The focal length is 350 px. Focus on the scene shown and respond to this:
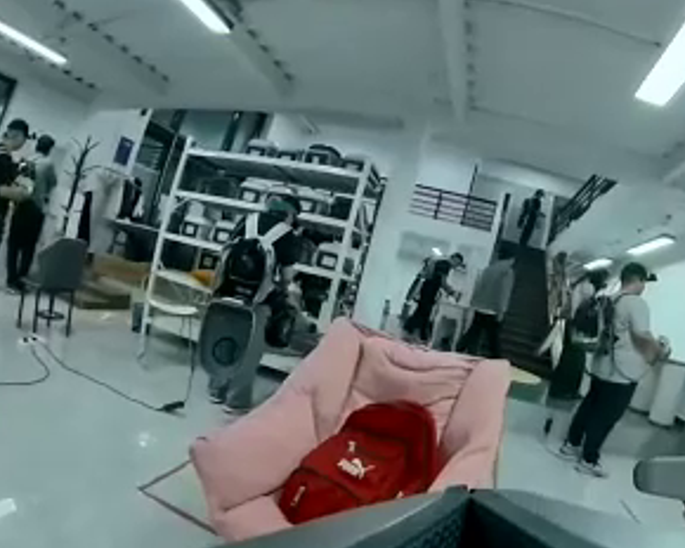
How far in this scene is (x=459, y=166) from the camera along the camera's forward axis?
16.631ft

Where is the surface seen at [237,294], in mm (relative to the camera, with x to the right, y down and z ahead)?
(-632, 112, 2224)

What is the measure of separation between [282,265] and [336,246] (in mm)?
917

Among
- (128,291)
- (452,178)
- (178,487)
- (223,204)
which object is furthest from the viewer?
(452,178)

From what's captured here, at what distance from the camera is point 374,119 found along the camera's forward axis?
12.151ft

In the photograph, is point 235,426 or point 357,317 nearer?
point 235,426

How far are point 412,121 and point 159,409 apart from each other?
10.503ft

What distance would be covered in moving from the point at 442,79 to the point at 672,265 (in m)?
3.96

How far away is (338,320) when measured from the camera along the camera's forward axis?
4.230 feet

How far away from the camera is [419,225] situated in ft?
17.38

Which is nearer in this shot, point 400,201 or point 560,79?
point 560,79

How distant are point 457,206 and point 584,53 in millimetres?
3235

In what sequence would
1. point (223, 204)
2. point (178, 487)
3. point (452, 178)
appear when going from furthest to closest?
1. point (452, 178)
2. point (223, 204)
3. point (178, 487)

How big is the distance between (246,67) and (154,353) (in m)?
2.79

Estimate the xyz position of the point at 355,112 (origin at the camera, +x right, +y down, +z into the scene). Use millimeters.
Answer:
(74, -1666, 3663)

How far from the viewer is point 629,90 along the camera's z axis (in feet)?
6.56

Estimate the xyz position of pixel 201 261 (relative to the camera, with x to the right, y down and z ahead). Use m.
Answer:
(-1.473, -0.151, 3.884)

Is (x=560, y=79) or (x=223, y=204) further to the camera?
(x=223, y=204)

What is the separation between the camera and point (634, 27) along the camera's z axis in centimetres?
147.2

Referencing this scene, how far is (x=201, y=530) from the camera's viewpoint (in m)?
1.16

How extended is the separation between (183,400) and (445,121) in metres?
3.24

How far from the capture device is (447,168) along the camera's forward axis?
5.16 metres

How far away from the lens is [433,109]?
132.91 inches
